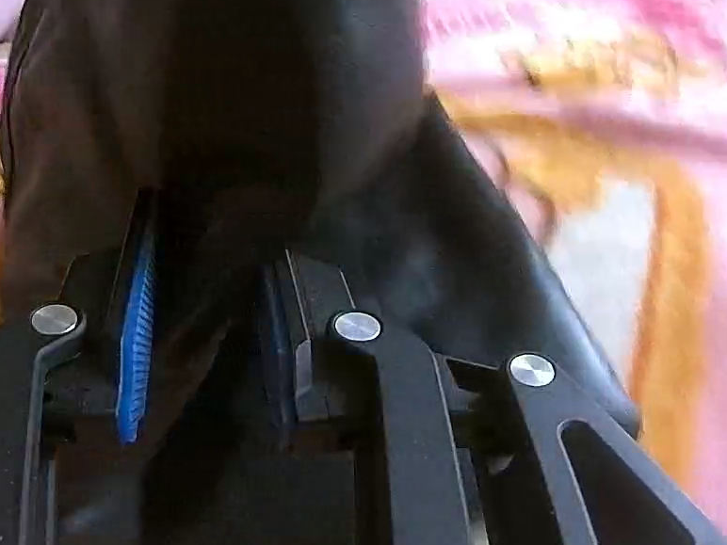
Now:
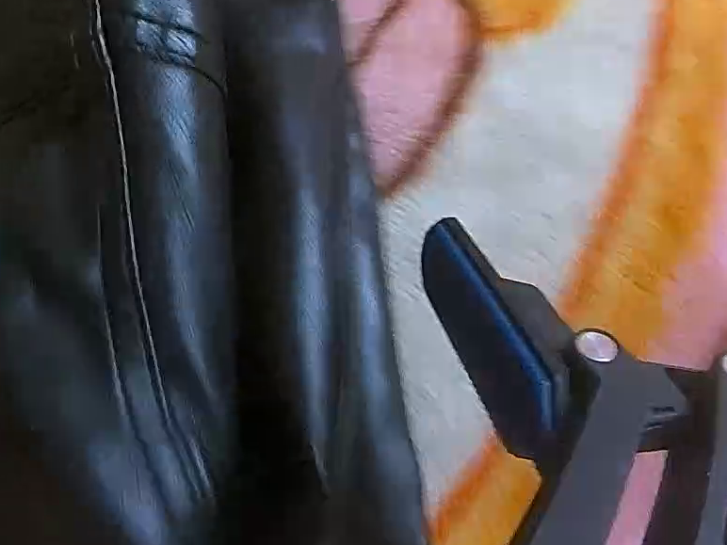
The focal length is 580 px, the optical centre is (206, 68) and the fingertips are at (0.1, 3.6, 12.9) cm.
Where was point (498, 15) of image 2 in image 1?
[564, 202]
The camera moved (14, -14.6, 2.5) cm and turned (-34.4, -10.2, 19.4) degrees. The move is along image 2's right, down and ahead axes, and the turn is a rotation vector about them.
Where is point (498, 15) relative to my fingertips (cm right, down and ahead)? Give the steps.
Same point in image 1: (564, 202)
Lens distortion: noticeable, but triangulation still works here
Corrected for the turn = (564, 202) rotated by (34.4, 10.2, -19.4) degrees = (750, -354)
Shift in y = -354 - 15 = -369 px
Pixels from centre = -354 - 68 = -422 px
Depth = (focal length * move down - pixels from centre * move ahead) / shift = (580 * (-14.6) - (-422) * 2.5) / (-369) = (-8468 - (-1055)) / (-369) = -7413 / (-369) = 20.1 cm
Right of the camera ≈ 11.2 cm
Down from the camera ≈ -2.0 cm
Offset = (right, down, depth) - fingertips = (11.2, -2.0, 20.1) - (0.1, 3.6, 12.9) = (11.1, -5.6, 7.2) cm
Between the fingers? no
